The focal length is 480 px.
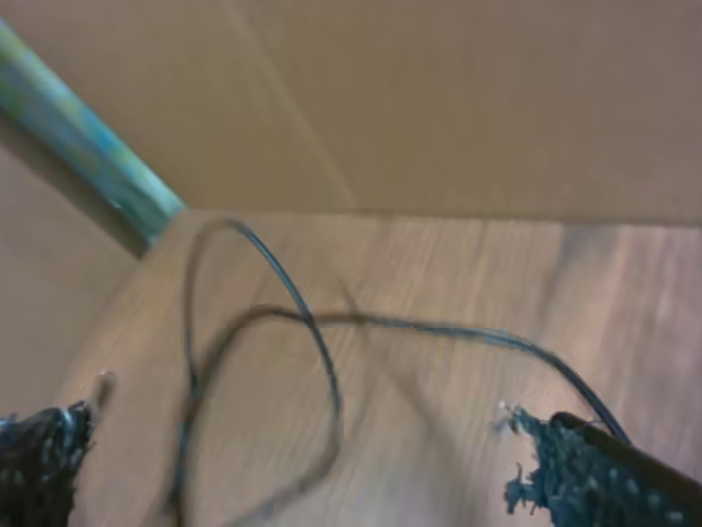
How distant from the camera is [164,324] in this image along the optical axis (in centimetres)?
39.3

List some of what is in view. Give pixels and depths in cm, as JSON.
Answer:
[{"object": "cardboard wall", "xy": [512, 101], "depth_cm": 24.0}]

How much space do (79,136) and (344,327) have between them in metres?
0.305

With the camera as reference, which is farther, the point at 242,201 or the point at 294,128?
the point at 242,201

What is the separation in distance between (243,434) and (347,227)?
0.548 ft

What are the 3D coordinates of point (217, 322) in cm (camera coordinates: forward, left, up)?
(36.8, 10.6, -4.7)

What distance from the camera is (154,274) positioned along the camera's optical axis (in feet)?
1.446

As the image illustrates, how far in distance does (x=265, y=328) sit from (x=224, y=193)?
0.146m

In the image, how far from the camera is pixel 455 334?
0.282 m

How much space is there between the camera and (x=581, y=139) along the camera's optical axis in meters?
0.247

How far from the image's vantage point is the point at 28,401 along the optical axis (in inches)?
14.89

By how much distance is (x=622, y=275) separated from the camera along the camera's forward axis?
0.264m

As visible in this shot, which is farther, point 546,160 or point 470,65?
point 546,160

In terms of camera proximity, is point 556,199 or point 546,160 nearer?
point 546,160

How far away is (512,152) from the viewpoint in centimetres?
26.8

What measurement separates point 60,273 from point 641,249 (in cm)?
43.2

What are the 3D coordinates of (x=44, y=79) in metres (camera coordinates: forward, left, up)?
(0.377, 0.257, 0.154)

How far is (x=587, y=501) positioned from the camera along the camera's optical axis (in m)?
0.083
